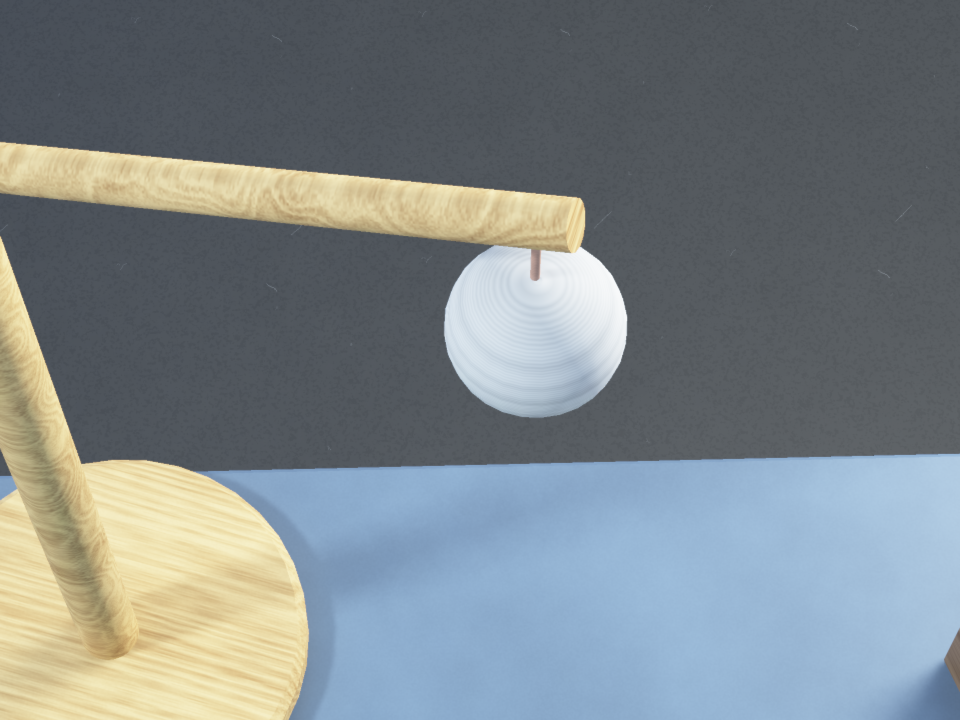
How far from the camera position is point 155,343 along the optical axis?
68.95 inches

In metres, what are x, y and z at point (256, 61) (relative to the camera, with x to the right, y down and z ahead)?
(-0.185, -0.246, 1.878)

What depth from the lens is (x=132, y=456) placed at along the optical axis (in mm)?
1705

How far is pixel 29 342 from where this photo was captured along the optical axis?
0.58 m

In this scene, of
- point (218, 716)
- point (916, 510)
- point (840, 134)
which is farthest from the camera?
point (840, 134)

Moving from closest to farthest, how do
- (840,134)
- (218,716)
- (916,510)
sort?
1. (218,716)
2. (916,510)
3. (840,134)

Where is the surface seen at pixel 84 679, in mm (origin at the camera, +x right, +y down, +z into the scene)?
(-132, 106, 757)

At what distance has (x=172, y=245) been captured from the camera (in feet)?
5.88

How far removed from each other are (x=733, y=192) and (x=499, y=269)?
1.35m

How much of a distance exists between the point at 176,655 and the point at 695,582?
0.590 feet

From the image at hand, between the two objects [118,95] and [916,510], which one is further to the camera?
[118,95]

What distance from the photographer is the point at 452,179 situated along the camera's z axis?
182.2 cm

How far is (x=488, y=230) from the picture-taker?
45.8 cm

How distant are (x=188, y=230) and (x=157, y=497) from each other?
3.376ft

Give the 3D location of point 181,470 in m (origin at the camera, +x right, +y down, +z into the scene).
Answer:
(-0.104, 0.039, 0.795)

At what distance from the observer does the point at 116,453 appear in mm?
1706

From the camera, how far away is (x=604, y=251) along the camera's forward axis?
5.874ft

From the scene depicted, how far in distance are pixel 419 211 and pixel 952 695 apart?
1.244ft

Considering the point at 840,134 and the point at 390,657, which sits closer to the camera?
the point at 390,657

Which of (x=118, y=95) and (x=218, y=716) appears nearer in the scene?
(x=218, y=716)

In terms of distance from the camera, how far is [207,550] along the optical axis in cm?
77.9

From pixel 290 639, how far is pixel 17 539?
102mm

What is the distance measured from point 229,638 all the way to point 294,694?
0.096 feet
